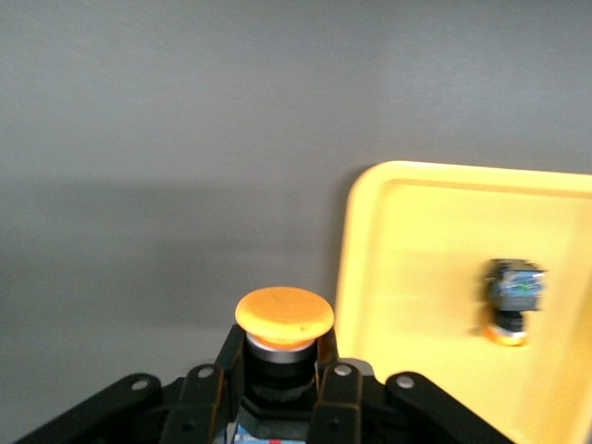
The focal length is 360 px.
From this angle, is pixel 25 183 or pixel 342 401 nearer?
pixel 342 401

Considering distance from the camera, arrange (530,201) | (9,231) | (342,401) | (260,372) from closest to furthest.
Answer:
(342,401) → (260,372) → (530,201) → (9,231)

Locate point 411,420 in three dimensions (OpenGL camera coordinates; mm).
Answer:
(31, -55, -98)

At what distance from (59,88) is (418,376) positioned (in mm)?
348

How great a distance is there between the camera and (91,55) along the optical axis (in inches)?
11.58

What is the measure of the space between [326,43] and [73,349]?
394 millimetres

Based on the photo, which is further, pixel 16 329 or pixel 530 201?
pixel 16 329

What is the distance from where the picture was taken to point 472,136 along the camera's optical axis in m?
0.304

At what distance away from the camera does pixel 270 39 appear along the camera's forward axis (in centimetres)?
28.7

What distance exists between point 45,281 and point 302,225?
264 millimetres

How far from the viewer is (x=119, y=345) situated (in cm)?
37.5

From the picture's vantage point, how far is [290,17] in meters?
0.282

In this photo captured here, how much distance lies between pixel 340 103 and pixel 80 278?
0.990ft

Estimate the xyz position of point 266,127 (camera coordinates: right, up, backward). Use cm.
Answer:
(-2.7, 8.2, -30.7)

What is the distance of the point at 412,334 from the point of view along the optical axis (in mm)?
357

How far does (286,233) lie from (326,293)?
0.237 ft

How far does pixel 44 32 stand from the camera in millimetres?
290

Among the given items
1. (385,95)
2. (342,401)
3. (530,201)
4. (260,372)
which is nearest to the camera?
(342,401)

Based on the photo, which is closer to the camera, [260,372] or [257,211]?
[260,372]

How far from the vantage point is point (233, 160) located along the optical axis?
316mm

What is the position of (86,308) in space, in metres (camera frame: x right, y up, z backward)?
(-0.217, -0.087, -0.363)

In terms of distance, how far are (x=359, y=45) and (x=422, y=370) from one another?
1.043ft

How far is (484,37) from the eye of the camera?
11.11 inches
